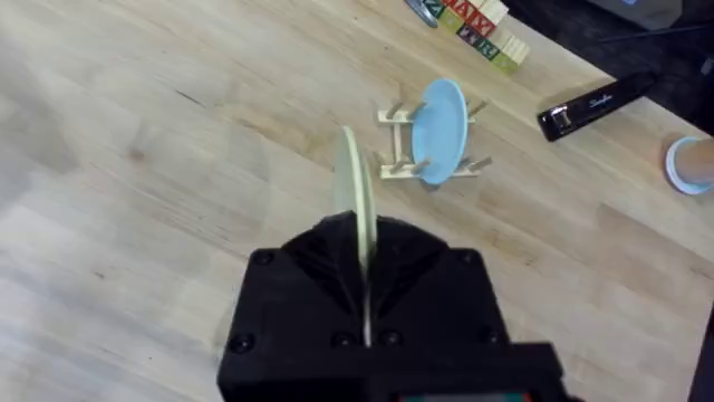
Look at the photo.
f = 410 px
Looking at this photo, would you say the spot at pixel <512, 136> is nearer to the camera than the spot at pixel <104, 132>? (Y/N)
N.

the depth at the spot at pixel <95, 197>? A rough figure will do.
43 centimeters.

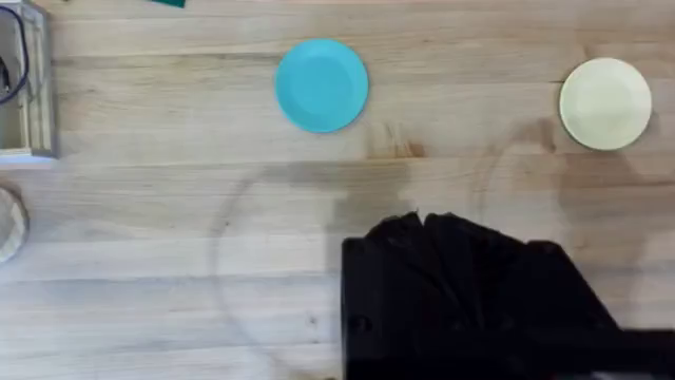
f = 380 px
the depth at the cyan plate @ <321, 86>? A rough figure will do.
48 centimeters.

